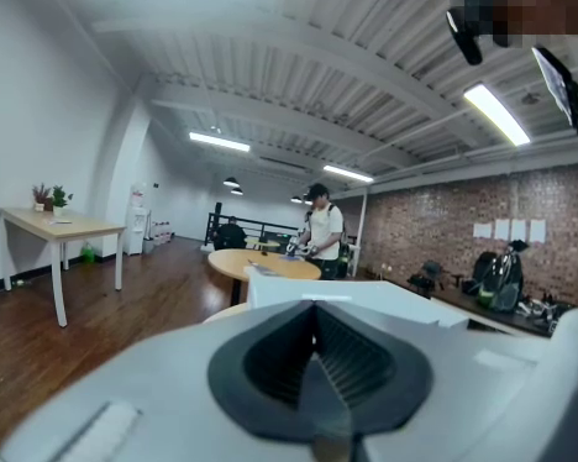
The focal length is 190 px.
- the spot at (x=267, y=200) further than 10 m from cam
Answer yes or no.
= No.
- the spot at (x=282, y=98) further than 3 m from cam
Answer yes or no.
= No.
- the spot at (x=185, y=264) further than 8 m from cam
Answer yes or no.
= No.
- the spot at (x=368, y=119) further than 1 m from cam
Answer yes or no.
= Yes.
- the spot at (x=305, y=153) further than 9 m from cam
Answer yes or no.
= No.
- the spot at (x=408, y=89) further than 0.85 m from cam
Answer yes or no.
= Yes.
